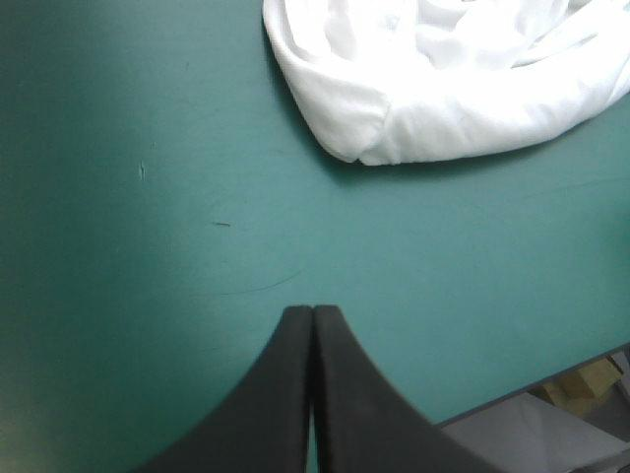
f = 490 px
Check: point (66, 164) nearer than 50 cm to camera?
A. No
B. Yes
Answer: B
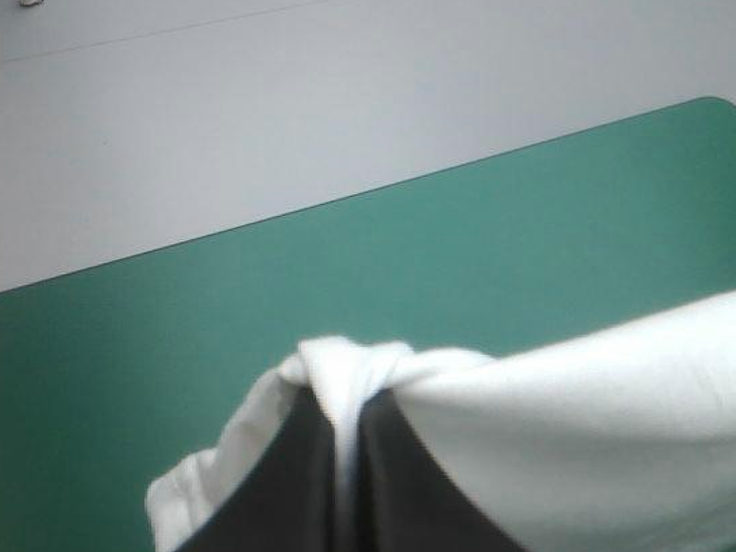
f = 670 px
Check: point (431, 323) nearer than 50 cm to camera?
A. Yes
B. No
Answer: B
